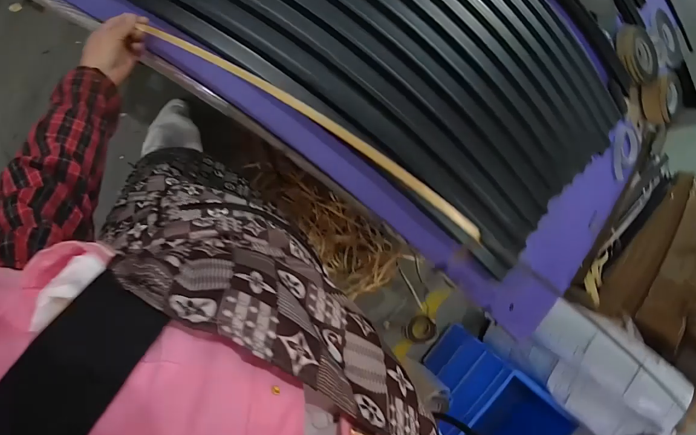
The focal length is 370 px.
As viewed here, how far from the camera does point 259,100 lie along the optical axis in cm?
46.3

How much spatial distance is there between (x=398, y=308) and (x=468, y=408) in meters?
0.464

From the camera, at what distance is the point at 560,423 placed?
4.823 ft

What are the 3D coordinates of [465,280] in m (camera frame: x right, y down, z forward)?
(0.197, 0.099, 0.593)

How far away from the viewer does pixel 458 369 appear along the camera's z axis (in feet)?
4.183

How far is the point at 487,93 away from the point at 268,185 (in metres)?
0.769

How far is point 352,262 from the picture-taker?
1264 millimetres

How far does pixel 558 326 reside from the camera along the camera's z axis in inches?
48.78

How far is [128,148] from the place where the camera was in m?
1.049

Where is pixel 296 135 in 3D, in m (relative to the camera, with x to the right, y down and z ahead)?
(-0.067, -0.111, 0.484)

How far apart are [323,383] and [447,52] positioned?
0.509 m

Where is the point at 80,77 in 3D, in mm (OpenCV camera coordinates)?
(-266, -160, 292)

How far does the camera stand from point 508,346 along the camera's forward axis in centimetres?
144.6

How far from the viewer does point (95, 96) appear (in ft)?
0.981

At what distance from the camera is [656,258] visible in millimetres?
1197
